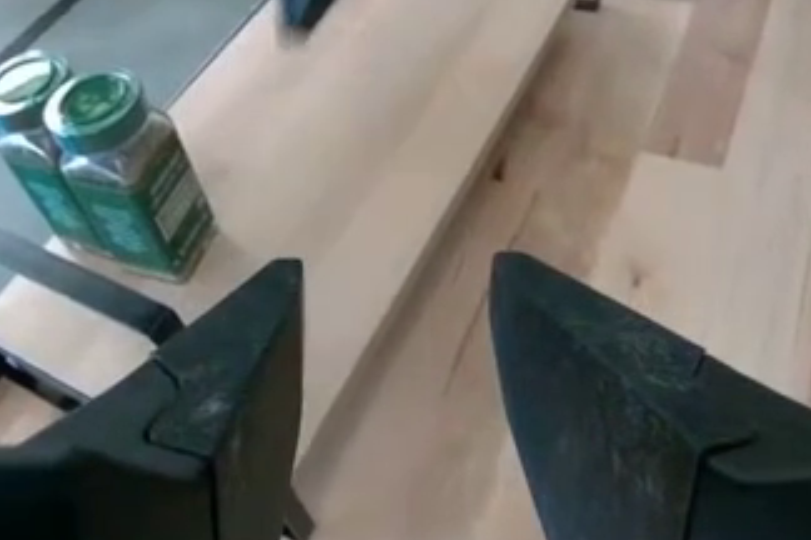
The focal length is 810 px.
> Not the length, the width: how wide is the green lid at (96, 111)? [cm] No need to be exact.
About 4 cm
> The green lid at (96, 111) is how far from the camera? [cm] No need to be exact.
About 35 cm
